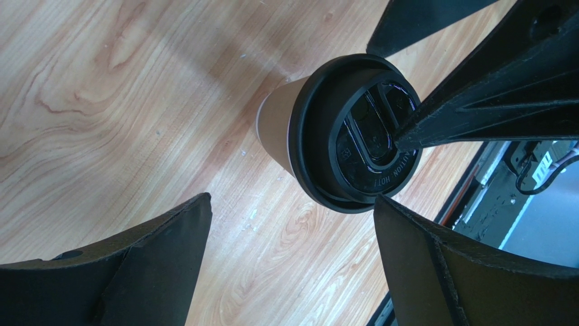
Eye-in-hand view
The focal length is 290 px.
The side offset from the fingertips to the black lid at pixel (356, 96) works out to 30 mm to the right.
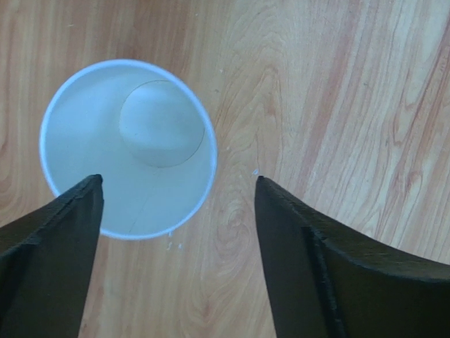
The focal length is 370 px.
The side offset from the fingertips to the paper cup works out to 38 mm to the left.
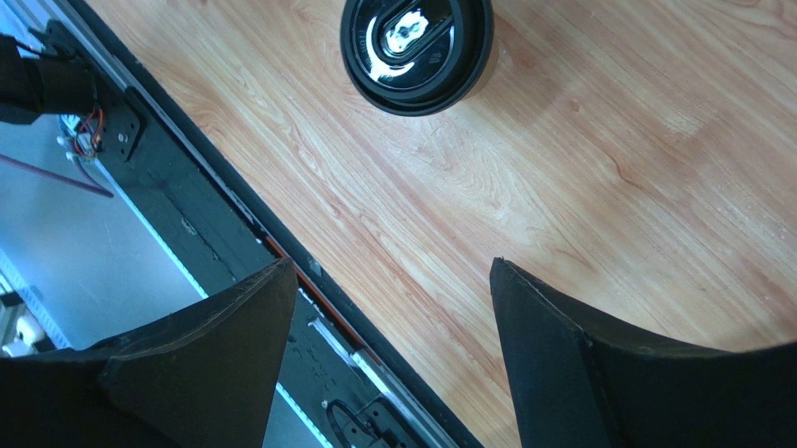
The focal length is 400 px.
The side offset from the fingertips to the black lid works out to 12 mm to the right.
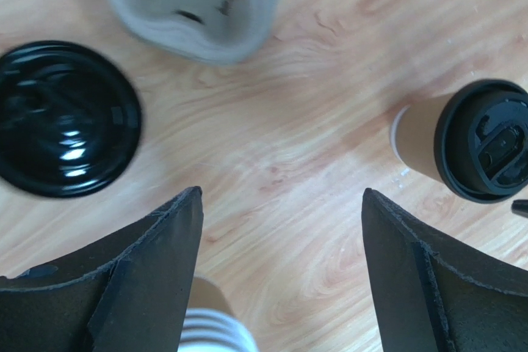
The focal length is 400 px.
The side offset from the fingertips to the black sip lid at pixel (490, 118) works out to 139 mm to the right.
